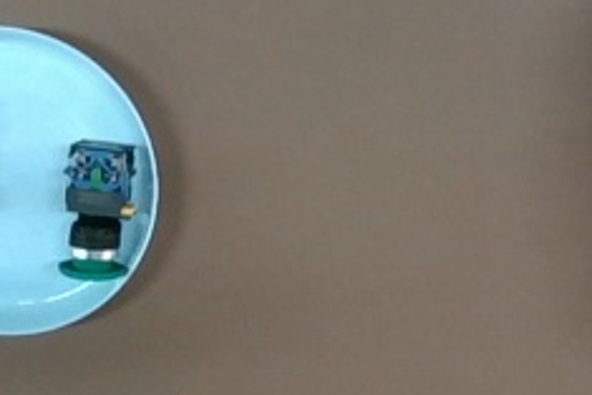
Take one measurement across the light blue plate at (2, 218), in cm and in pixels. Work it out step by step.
Real span ≈ 18.2 cm
Edges: (2, 28), (2, 333)
Span in pixels = 333 - 28 = 305 px
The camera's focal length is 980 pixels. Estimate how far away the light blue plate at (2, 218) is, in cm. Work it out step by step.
Distance from the camera = focal length · real span / span in pixels = 980 · 18.2 / 305 = 58.5 cm
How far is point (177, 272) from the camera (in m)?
0.592
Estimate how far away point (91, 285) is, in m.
0.584
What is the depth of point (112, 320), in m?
0.598
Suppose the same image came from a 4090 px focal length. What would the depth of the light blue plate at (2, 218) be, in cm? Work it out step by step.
Distance from the camera = focal length · real span / span in pixels = 4090 · 18.2 / 305 = 244.1 cm
